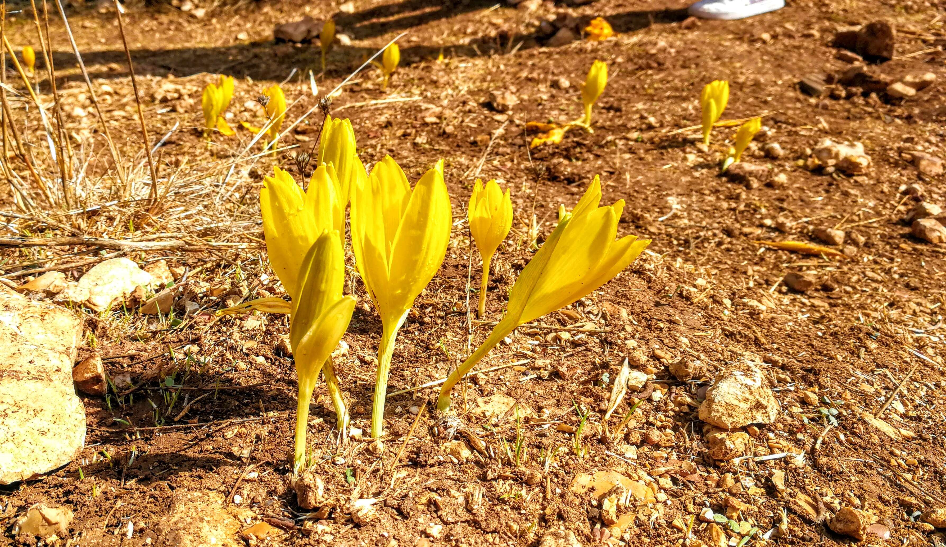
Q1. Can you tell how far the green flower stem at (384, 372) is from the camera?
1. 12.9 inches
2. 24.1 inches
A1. 1

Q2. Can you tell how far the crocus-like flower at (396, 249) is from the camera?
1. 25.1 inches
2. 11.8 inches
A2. 2

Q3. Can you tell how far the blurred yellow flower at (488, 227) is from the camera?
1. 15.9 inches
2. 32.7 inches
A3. 1

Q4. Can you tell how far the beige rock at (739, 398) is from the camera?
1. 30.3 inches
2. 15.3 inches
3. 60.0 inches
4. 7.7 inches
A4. 2

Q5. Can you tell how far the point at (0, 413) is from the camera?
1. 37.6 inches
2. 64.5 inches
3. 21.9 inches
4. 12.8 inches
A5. 4

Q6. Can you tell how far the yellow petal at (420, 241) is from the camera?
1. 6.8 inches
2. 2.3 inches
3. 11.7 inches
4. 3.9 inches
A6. 3

